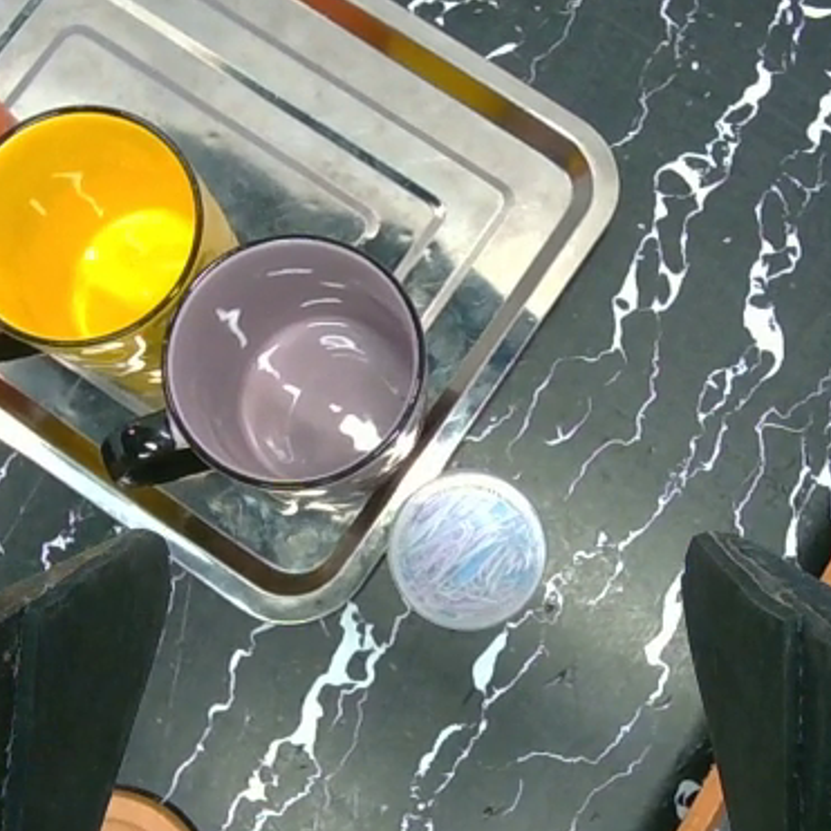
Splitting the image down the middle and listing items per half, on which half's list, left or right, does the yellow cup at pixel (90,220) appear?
Left

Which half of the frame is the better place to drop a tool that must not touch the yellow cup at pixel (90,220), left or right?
Right

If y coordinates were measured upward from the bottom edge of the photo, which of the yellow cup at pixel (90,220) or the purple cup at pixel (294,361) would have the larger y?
The yellow cup

